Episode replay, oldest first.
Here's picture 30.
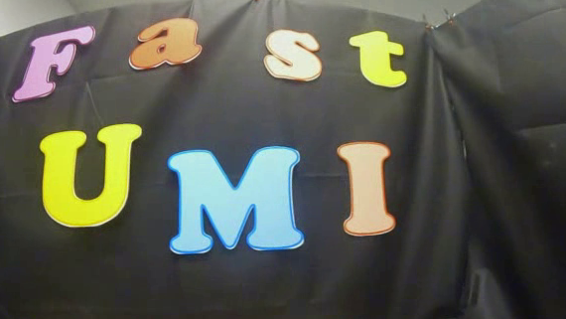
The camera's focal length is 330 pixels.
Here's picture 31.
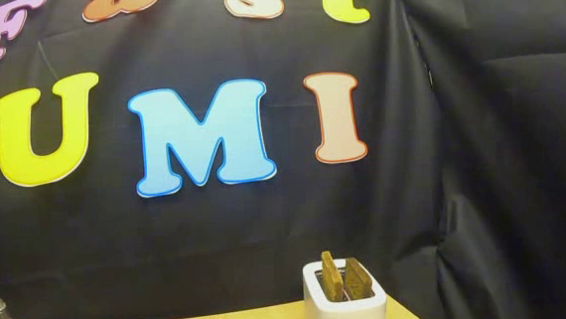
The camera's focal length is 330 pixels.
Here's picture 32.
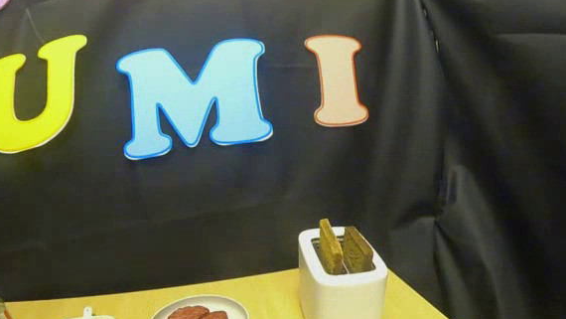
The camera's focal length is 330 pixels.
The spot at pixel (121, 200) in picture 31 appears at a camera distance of 72.6 cm.
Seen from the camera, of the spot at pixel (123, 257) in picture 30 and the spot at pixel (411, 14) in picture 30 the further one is the spot at pixel (411, 14) in picture 30.
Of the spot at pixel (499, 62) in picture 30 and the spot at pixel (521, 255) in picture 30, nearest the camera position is the spot at pixel (521, 255) in picture 30.
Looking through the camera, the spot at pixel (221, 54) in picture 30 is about 94.4 cm away.
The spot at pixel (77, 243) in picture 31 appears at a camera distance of 67.7 cm.
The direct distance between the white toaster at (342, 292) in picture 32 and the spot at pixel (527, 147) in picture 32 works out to 65.5 cm.
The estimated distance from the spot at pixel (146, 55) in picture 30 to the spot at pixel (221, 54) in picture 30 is 24.3 cm.
